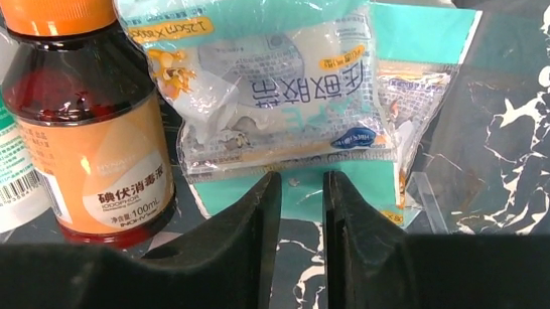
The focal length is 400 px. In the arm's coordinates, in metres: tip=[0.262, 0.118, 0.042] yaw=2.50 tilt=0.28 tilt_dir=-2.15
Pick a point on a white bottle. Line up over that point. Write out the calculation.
White bottle: at (23, 195)
Where the gripper would land: (301, 178)
Offset right in the picture ≈ -0.102 m
Offset up in the picture ≈ -0.004 m
Picture right, in the arm's axes = (cos(yaw), sin(yaw)) = (cos(2.50), sin(2.50)) = (-0.801, 0.598)
Picture up, in the arm's axes = (-sin(yaw), cos(yaw)) = (-0.598, -0.801)
Move = offset right × picture right + offset up × picture up = -0.102 × (-0.801, 0.598) + (-0.004) × (-0.598, -0.801) = (0.084, -0.058) m
Goal = tip + move = (0.262, 0.118) + (0.084, -0.058) = (0.346, 0.060) m
Length of the move = √(0.084² + (-0.058)²) = 0.102 m
Lined up before moving (within 0.02 m)? 0.102 ≥ 0.02, so no
